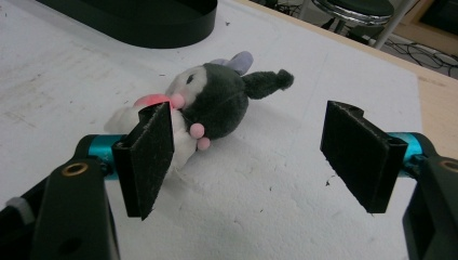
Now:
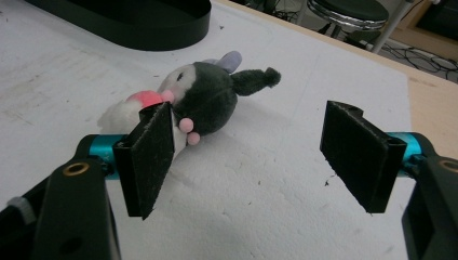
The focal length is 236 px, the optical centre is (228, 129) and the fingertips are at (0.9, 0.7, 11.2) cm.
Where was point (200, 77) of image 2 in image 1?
[211, 80]
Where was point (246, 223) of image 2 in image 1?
[258, 232]
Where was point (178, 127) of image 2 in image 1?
[189, 132]
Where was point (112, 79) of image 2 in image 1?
[117, 79]
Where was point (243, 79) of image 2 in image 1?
[255, 82]
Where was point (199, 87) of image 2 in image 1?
[210, 90]
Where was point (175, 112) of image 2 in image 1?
[185, 116]
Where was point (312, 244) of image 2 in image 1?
[326, 253]
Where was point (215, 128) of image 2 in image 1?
[226, 133]
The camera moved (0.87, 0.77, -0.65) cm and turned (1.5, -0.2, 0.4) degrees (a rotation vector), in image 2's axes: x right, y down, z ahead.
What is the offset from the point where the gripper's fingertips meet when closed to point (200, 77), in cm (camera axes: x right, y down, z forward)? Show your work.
In image 1: (211, 80)
Lens distortion: small
Corrected for the turn = (211, 80) rotated by (-1.5, 0.2, -0.4) degrees = (212, 87)
Parallax in x = 212 - 200 = 12 px
Pixels from centre = 212 - 228 = -16 px
Depth = (focal length · move right - pixels from centre · move ahead) / parallax = (236 · 0.87 - (-16) · (-0.65)) / 12 = (205.32 - 10.4) / 12 = 194.92 / 12 = 16.2 cm
Right of the camera = (x - centre x) · depth / focal length = (200 - 228) · 16.2 / 236 = -1.9 cm
Down from the camera = (y - centre y) · depth / focal length = (77 - 129) · 16.2 / 236 = -3.6 cm
From the fingertips = (right, down, depth) - fingertips = (-1.9, -3.6, 16.2) - (0.9, 0.7, 11.2) = (-2.8, -4.3, 5.0) cm
Would closing now pinch that exact spot? no
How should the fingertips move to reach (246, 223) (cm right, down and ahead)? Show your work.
In image 1: (258, 232)
Lens distortion: small
Corrected for the turn = (258, 232) rotated by (-1.5, 0.2, -0.4) degrees = (260, 239)
Parallax in y = 239 - 223 = 16 px
Pixels from centre = 239 - 129 = 110 px
Depth = (focal length · move down - pixels from centre · move ahead) / parallax = (236 · 0.77 - 110 · (-0.65)) / 16 = (181.72 - (-71.5)) / 16 = 253.22 / 16 = 15.8 cm
Right of the camera = (x - centre x) · depth / focal length = (246 - 228) · 15.8 / 236 = 1.2 cm
Down from the camera = (y - centre y) · depth / focal length = (223 - 129) · 15.8 / 236 = 6.3 cm
From the fingertips = (right, down, depth) - fingertips = (1.2, 6.3, 15.8) - (0.9, 0.7, 11.2) = (0.3, 5.6, 4.6) cm
Would closing now pinch that exact spot? no
